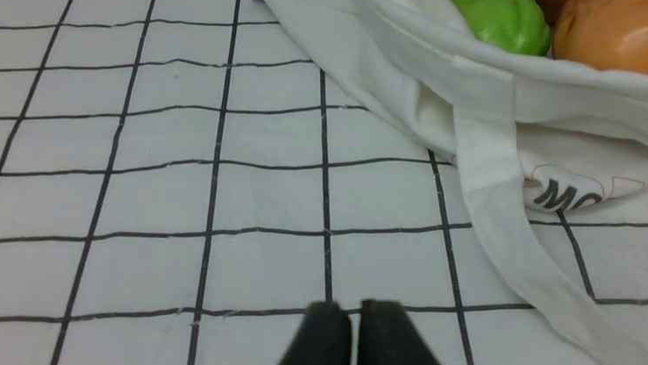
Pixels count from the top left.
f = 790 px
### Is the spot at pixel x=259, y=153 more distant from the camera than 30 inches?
No.

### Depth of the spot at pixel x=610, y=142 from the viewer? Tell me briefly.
Somewhere near 12.4 inches.

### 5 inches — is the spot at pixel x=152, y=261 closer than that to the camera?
No.

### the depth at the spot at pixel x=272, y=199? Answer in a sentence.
It's roughly 12.6 inches from the lens.

